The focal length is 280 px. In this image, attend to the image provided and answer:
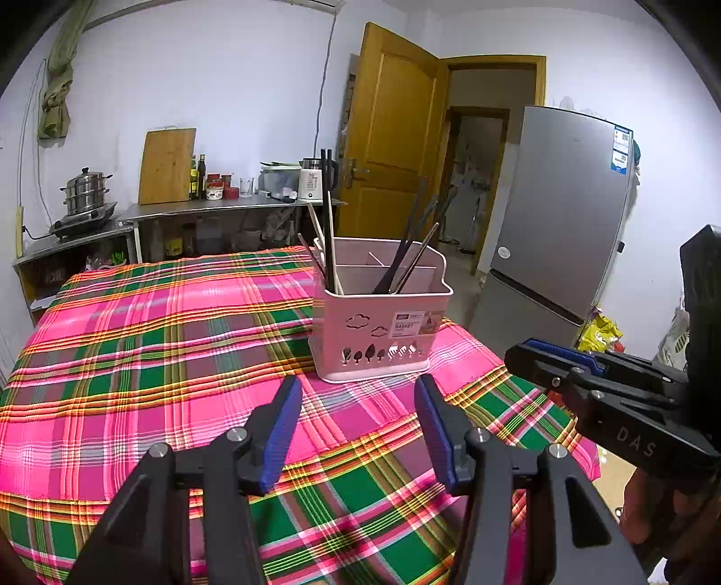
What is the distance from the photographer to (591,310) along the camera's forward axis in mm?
816

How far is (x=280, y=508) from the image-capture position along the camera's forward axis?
16.8 cm

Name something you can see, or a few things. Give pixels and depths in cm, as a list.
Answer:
- worktop (135, 360): 26.3 cm

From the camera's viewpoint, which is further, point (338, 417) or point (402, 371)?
point (402, 371)

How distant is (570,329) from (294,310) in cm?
99.6

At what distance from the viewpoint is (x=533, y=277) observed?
93.8 cm

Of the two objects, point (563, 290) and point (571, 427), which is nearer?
point (571, 427)

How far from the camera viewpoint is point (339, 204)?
1.420m

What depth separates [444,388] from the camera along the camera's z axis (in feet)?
1.037

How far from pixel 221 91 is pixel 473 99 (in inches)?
106.68

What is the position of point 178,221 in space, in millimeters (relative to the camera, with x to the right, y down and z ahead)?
(-985, -487, 1252)

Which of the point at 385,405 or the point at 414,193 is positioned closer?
the point at 385,405

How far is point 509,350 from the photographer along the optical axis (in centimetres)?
14.5

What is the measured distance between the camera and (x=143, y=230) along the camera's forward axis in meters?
1.059

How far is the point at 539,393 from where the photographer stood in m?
0.312

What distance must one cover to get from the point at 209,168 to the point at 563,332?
1.943 meters

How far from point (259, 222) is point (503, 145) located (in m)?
2.523

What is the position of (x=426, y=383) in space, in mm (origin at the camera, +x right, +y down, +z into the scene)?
(29, 30, 110)
